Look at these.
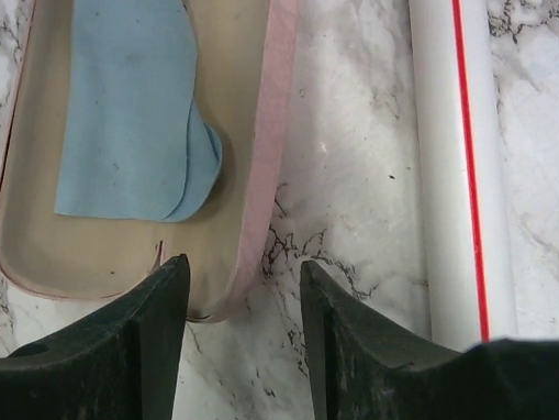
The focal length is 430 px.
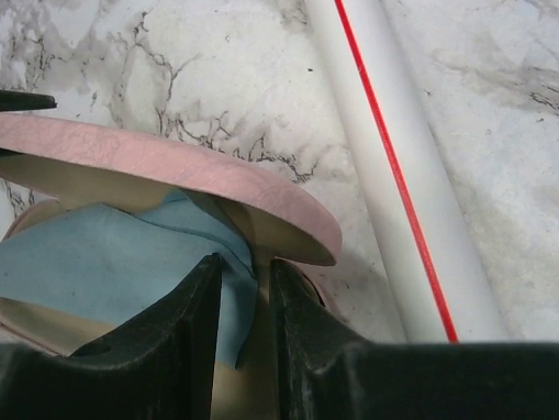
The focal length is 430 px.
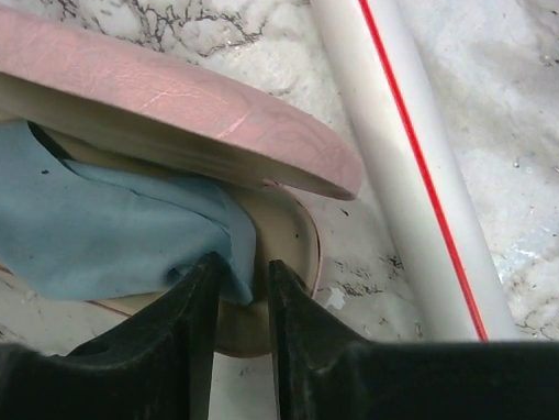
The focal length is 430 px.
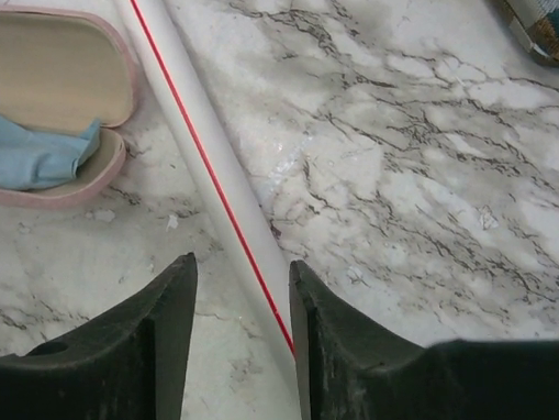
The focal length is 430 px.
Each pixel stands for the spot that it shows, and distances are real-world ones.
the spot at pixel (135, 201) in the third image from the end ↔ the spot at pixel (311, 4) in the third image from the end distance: 4 inches
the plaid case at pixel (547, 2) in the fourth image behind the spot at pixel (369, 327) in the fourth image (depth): 4 inches
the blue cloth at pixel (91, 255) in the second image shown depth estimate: 7 inches
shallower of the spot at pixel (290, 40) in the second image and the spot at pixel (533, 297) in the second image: the spot at pixel (533, 297) in the second image
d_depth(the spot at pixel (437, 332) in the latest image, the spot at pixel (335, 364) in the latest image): 5 inches
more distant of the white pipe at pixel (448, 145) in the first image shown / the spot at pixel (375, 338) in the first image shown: the white pipe at pixel (448, 145) in the first image shown
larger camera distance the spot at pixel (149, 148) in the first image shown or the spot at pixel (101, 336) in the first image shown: the spot at pixel (149, 148) in the first image shown
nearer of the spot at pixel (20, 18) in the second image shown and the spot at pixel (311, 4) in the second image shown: the spot at pixel (311, 4) in the second image shown
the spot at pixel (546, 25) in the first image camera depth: 7 inches
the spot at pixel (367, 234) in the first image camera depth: 7 inches
